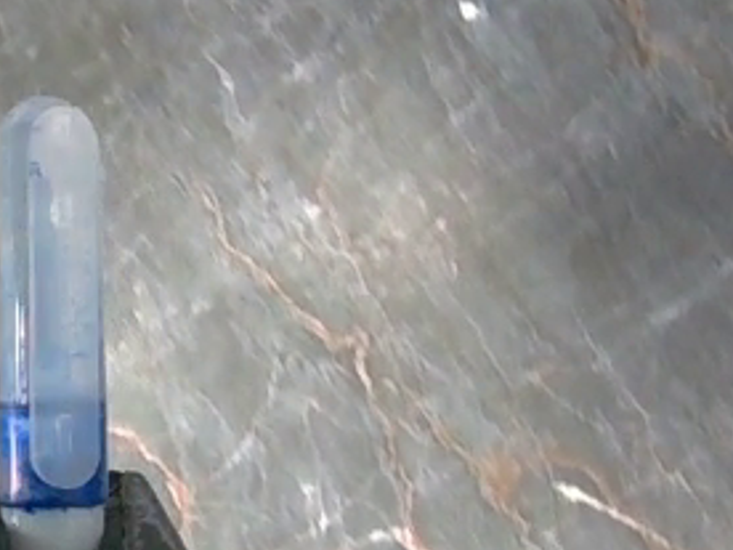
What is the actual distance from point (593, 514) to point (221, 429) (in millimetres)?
95

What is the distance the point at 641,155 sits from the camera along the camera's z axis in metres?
0.263

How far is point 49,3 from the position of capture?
13.15 inches

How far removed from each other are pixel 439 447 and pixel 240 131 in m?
0.096

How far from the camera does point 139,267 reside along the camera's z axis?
1.038 feet

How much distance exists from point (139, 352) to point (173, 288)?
2.1 centimetres

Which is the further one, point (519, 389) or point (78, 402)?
point (519, 389)

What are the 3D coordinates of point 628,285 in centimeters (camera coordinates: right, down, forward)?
(5.2, 0.3, 26.2)

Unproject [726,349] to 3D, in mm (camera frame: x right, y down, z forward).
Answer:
(69, 16, 254)

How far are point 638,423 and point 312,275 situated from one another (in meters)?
0.083

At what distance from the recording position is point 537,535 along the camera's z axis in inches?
10.53

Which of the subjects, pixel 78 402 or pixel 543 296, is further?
pixel 543 296

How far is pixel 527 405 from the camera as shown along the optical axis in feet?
0.885

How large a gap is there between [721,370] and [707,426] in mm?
12

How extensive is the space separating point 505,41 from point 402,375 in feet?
0.259

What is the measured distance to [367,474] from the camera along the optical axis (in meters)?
0.285

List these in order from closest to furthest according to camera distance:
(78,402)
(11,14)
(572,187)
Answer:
(78,402) < (572,187) < (11,14)

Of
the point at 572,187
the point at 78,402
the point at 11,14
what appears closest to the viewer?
the point at 78,402

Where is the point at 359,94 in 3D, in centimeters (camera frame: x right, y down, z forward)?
(-0.3, -4.3, 29.1)

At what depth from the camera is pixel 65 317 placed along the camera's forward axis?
4.49 inches

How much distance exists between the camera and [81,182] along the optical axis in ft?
0.376

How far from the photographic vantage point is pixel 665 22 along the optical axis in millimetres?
263

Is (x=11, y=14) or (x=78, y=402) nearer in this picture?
(x=78, y=402)
